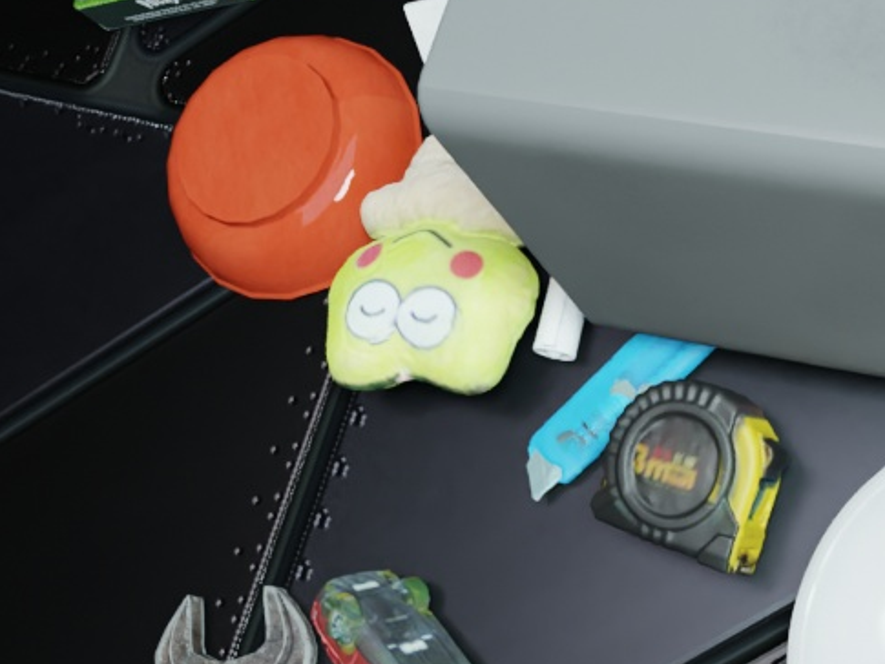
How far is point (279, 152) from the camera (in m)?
0.70
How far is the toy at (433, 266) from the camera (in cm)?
67.2
